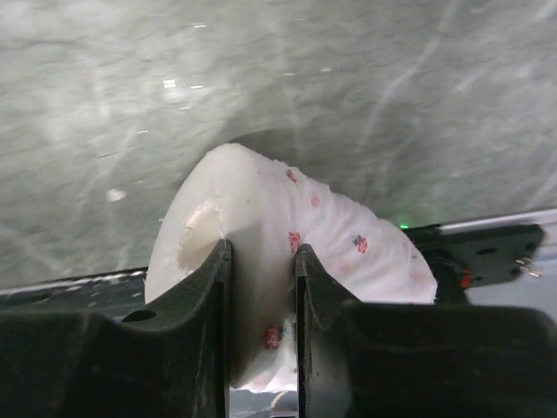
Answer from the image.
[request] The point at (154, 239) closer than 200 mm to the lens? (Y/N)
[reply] N
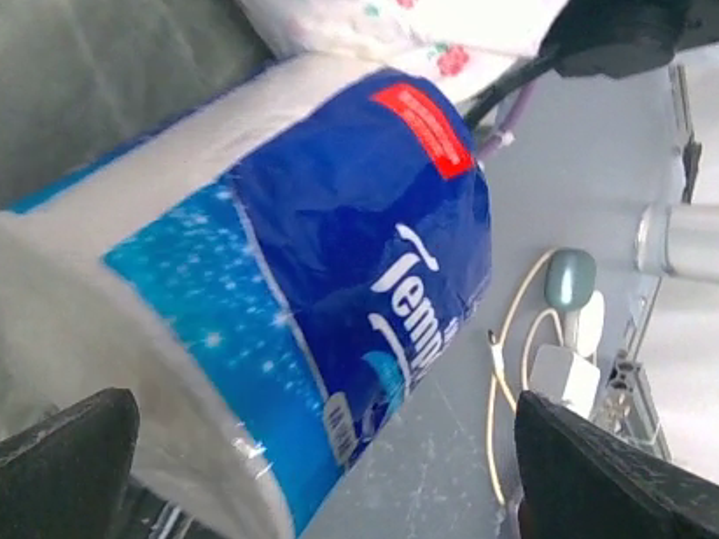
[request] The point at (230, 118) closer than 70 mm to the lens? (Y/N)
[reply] N
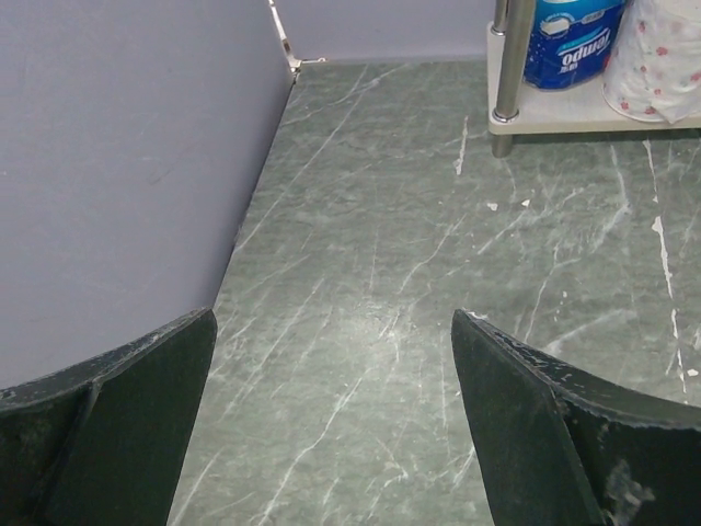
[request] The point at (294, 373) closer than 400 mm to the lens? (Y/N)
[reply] N
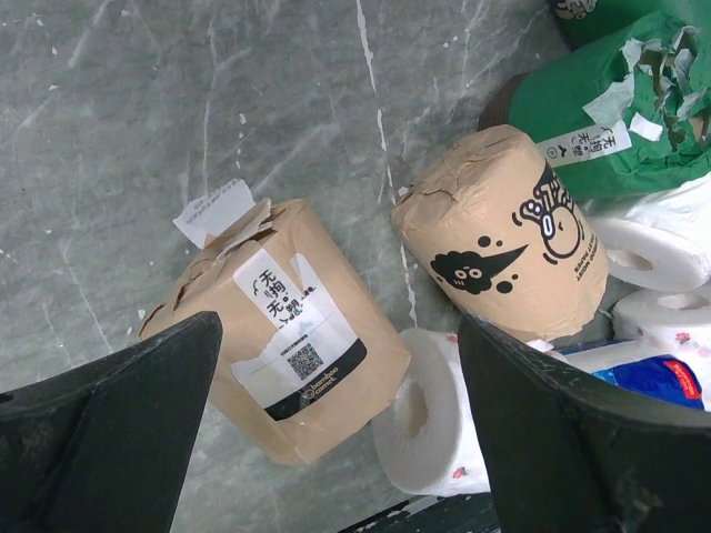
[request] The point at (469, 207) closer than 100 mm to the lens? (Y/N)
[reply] N
